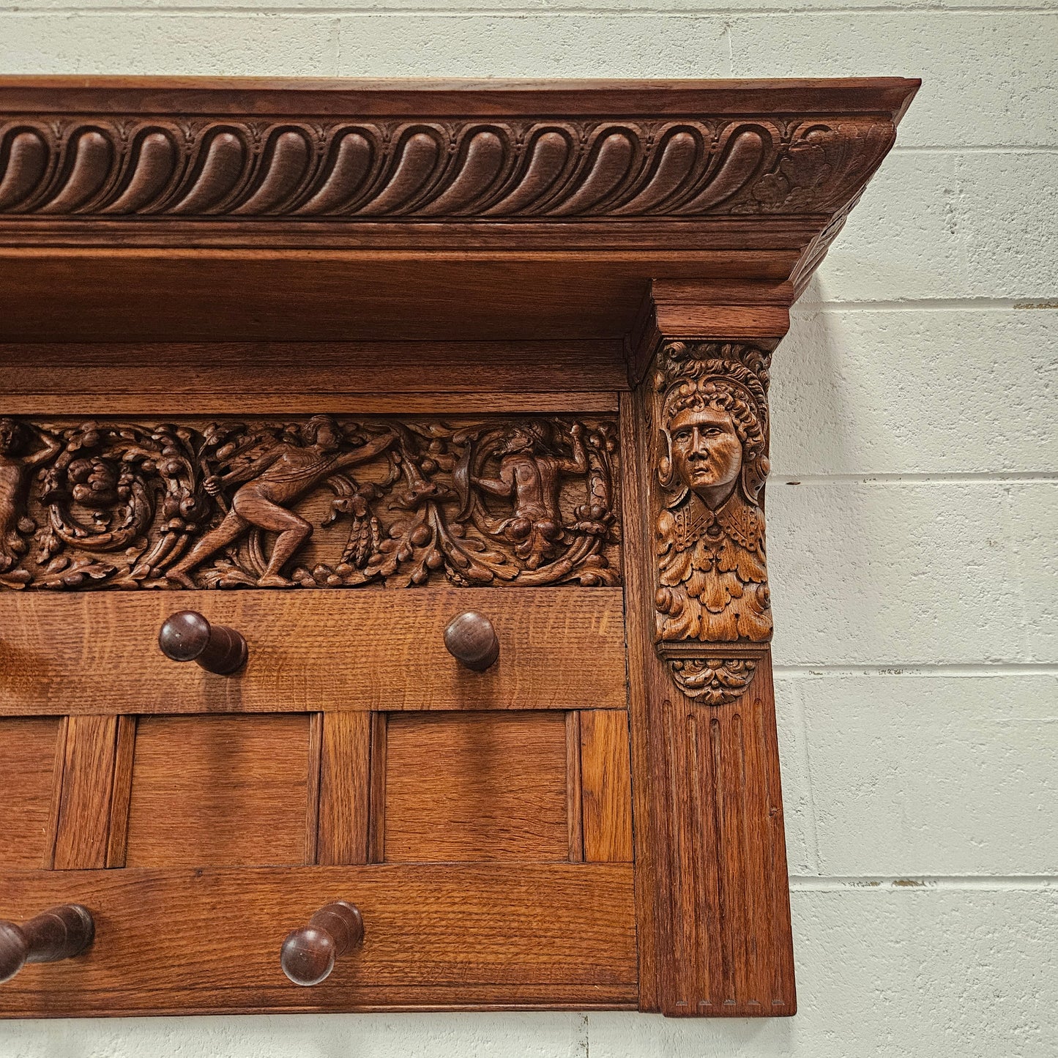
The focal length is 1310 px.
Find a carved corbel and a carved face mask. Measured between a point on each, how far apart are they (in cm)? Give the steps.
Carved corbel: pixel (706, 659), depth: about 119.8 cm
Carved face mask: pixel (705, 449), depth: about 115.5 cm
Gap across the image: about 18.8 cm
Depth gap = 119.8 - 115.5 = 4.3 cm
Total distance = sqrt(gap across the image^2 + depth gap^2) = sqrt(18.8^2 + 4.3^2) = 19.3 cm
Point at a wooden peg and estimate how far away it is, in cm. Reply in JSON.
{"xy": [202, 642], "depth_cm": 110.8}
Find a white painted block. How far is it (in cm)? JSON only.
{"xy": [532, 47], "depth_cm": 140.4}
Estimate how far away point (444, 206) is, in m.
1.089
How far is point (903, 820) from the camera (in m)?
1.241
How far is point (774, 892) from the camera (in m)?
1.172
